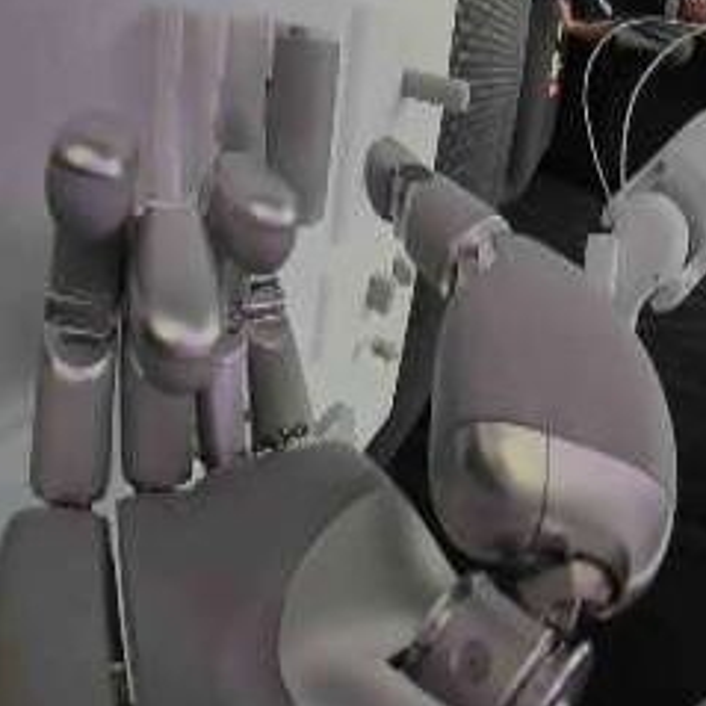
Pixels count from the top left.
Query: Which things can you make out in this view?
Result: A robotic hand with jointed fingers and a thumb, a pale panel with small protruding pieces, a ribbed dark surface and some thin pale wires.
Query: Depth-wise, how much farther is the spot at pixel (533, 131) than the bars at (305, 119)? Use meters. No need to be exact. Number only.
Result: 1.20
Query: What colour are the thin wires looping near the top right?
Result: They are white or very pale.
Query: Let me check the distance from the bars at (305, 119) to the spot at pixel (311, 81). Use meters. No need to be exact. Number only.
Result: 0.01
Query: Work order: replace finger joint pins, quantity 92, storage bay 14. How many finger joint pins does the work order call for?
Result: 92 pins
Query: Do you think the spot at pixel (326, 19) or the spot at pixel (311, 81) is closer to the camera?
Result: spot at pixel (311, 81)
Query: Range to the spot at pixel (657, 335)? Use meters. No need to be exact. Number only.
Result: 1.46
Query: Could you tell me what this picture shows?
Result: A close-up of a grey, jointed robotic hand with its palm and fingers in view in front of a pale surface, with a dark area and thin wires off to the right.
